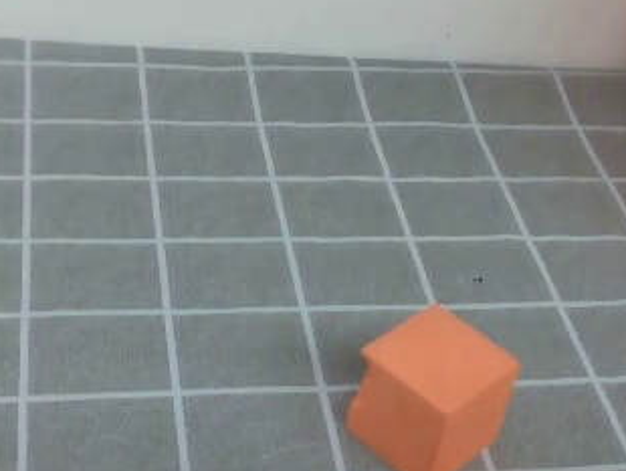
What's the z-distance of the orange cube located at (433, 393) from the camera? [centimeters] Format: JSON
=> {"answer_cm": 38.8}
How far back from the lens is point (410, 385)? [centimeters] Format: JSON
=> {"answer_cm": 39.0}
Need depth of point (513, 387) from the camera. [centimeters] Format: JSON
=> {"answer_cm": 45.0}
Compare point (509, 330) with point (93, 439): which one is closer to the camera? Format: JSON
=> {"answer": "point (93, 439)"}
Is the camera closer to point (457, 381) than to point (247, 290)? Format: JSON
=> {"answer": true}
